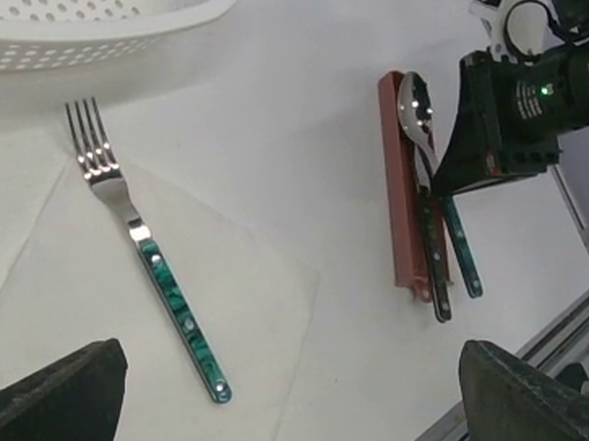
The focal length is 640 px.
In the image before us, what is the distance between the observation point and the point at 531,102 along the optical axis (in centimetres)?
45.6

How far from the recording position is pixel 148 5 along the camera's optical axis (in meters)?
0.483

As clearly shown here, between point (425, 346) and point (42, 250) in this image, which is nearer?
point (42, 250)

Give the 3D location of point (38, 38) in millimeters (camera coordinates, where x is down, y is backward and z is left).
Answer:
(-92, -335, 130)

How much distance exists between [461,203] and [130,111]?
0.331 metres

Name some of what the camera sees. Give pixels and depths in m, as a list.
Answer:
- spoon (417, 102): 0.569 m
- white perforated basket (38, 38): 0.335 m

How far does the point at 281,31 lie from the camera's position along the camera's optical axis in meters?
0.558

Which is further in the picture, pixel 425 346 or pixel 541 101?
pixel 425 346

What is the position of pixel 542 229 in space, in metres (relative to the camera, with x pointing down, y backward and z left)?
(0.010, -0.689, -0.273)

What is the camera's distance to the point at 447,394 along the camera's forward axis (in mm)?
535

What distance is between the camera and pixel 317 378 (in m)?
0.465

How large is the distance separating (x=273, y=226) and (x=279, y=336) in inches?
3.35

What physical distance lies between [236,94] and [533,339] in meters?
0.378

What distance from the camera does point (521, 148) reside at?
482 mm

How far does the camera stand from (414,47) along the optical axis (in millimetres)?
660

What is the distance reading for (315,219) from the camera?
51.3 centimetres

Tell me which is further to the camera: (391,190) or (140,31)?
(391,190)

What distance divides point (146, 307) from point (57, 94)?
0.150 metres
